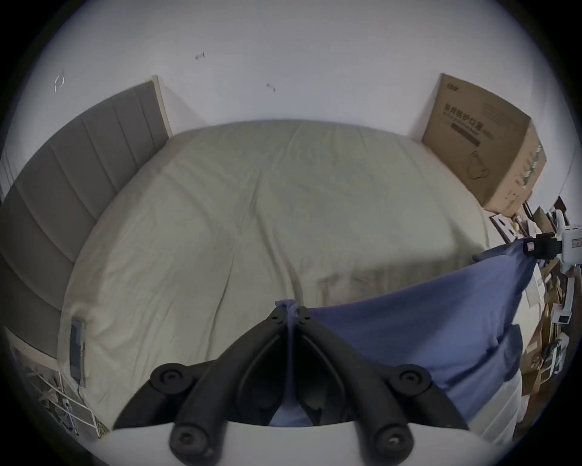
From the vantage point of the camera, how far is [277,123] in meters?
0.685

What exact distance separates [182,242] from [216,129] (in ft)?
2.142

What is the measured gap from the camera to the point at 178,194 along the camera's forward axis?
1.209 feet

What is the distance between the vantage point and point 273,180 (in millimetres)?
400

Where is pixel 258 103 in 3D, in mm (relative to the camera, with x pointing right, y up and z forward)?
(-160, 637, 680)

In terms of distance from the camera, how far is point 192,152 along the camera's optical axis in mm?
519

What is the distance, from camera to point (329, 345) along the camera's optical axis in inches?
2.59

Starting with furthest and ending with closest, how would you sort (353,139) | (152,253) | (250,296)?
(353,139) > (152,253) > (250,296)

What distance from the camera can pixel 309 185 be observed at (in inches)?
15.29

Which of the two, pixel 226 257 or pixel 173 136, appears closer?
pixel 226 257

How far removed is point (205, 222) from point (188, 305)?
16.4 cm

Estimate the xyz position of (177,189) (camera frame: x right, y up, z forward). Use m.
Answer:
(-0.299, 0.116, 0.382)

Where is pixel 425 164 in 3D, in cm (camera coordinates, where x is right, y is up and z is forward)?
(56.6, 29.3, 54.5)

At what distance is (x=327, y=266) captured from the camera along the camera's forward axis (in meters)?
0.267

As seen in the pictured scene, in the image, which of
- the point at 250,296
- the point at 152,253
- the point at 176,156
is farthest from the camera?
the point at 176,156

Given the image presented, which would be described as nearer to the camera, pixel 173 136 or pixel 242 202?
pixel 242 202

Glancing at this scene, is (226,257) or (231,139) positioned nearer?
(226,257)

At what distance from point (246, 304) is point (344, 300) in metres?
0.142

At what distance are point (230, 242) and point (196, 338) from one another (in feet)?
0.545

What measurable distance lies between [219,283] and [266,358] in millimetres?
205

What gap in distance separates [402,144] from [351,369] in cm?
92.7

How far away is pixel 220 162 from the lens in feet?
1.496

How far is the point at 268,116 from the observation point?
732mm
